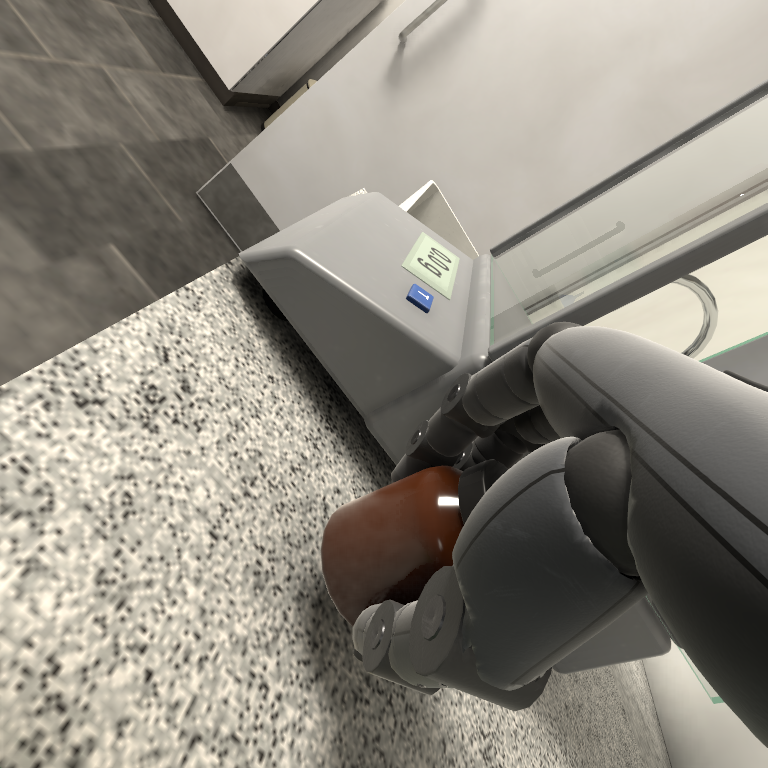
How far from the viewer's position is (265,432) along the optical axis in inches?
8.12

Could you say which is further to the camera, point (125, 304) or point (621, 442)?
point (125, 304)

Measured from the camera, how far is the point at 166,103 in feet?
6.50

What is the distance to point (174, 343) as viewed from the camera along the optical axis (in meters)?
0.19

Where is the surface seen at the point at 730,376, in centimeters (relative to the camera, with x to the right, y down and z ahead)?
(6.2, -0.1, 8.7)

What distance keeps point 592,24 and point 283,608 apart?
177.0 centimetres

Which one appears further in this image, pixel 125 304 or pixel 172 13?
pixel 172 13

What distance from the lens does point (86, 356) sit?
6.02 inches

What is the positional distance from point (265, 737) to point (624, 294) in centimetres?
20.2

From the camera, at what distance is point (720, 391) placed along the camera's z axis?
0.07 meters

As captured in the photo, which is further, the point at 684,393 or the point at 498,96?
the point at 498,96

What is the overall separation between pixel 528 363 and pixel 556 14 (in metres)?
1.71

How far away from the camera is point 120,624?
0.13m

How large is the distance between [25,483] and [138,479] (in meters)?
0.03

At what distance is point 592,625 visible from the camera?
0.275 feet

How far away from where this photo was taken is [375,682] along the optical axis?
0.20 m

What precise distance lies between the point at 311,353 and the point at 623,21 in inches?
65.66

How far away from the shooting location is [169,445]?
0.16 meters

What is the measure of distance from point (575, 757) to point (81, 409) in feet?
1.17

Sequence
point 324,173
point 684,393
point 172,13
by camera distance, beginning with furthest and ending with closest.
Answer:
point 172,13
point 324,173
point 684,393

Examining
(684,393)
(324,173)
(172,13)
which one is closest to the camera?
(684,393)

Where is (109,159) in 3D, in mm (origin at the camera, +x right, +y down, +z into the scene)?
(-872, -713, 1555)

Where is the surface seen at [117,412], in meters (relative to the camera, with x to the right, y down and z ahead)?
(-0.083, 0.009, 0.153)
